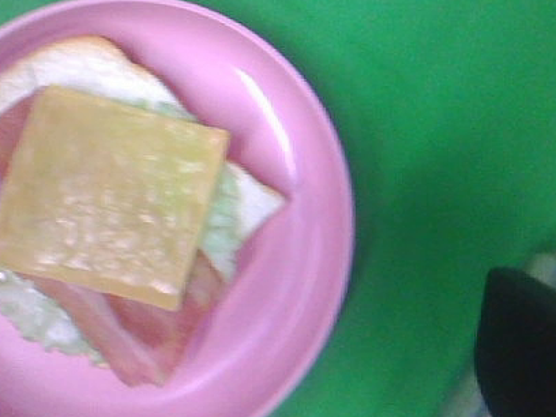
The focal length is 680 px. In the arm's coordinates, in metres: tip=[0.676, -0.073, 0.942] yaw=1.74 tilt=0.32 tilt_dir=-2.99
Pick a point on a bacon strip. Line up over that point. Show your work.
Bacon strip: pixel (142, 340)
Spot straight below the gripper: (207, 203)
Offset right in the picture ≈ -0.027 m
Offset up in the picture ≈ -0.058 m
Picture right, in the arm's axes = (cos(yaw), sin(yaw)) = (cos(1.74), sin(1.74)) = (-0.168, 0.986)
Picture up, in the arm's axes = (-sin(yaw), cos(yaw)) = (-0.986, -0.168)
Move = offset right × picture right + offset up × picture up = -0.027 × (-0.168, 0.986) + (-0.058) × (-0.986, -0.168) = (0.062, -0.017) m
Target = tip + move = (0.676, -0.073) + (0.062, -0.017) = (0.738, -0.090) m
Length of the move = √(0.062² + (-0.017)²) = 0.064 m
Lined up to begin with (within 0.02 m)? 0.064 ≥ 0.02, so no
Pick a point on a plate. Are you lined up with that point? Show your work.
Plate: pixel (53, 412)
Spot straight below the gripper: (207, 203)
Offset right in the picture ≈ -0.068 m
Offset up in the picture ≈ -0.096 m
Picture right, in the arm's axes = (cos(yaw), sin(yaw)) = (cos(1.74), sin(1.74)) = (-0.168, 0.986)
Picture up, in the arm's axes = (-sin(yaw), cos(yaw)) = (-0.986, -0.168)
Move = offset right × picture right + offset up × picture up = -0.068 × (-0.168, 0.986) + (-0.096) × (-0.986, -0.168) = (0.106, -0.051) m
Target = tip + move = (0.676, -0.073) + (0.106, -0.051) = (0.782, -0.124) m
Length of the move = √(0.106² + (-0.051)²) = 0.118 m
Lined up (within 0.02 m)? 0.118 ≥ 0.02, so no
